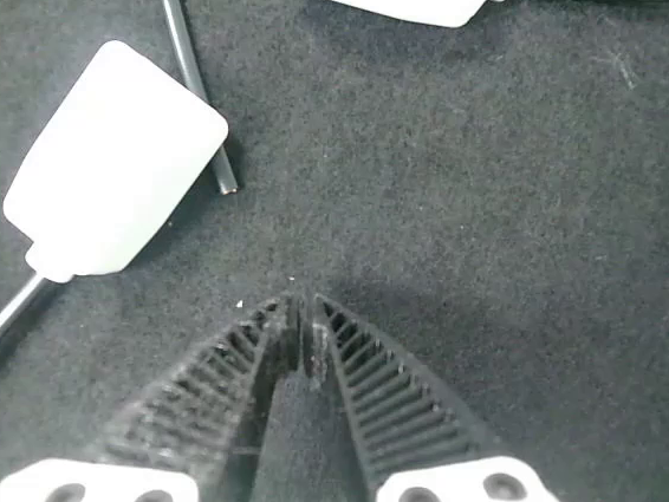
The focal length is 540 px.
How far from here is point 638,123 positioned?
0.434 feet

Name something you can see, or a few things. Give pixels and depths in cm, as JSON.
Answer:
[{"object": "socket", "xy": [116, 177], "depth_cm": 12.0}]

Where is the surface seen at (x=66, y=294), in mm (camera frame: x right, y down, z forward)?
(-68, 11, 138)

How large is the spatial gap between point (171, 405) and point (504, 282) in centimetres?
8.3

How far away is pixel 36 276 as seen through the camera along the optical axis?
135 mm

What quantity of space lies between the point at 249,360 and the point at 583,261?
0.084 metres

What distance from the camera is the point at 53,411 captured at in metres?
0.137

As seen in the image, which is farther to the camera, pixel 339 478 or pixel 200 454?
pixel 339 478

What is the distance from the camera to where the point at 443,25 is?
129mm

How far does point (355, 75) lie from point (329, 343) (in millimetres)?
69

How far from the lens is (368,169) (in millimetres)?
135

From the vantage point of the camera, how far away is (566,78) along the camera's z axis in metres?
0.134

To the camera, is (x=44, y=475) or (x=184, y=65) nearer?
(x=44, y=475)

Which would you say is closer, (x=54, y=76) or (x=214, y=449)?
(x=214, y=449)

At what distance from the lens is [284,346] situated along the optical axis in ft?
0.390

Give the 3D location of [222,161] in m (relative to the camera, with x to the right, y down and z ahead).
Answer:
(-0.028, -0.023, 0.136)

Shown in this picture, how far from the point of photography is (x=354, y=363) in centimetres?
10.7

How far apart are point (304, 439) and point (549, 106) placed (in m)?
0.103
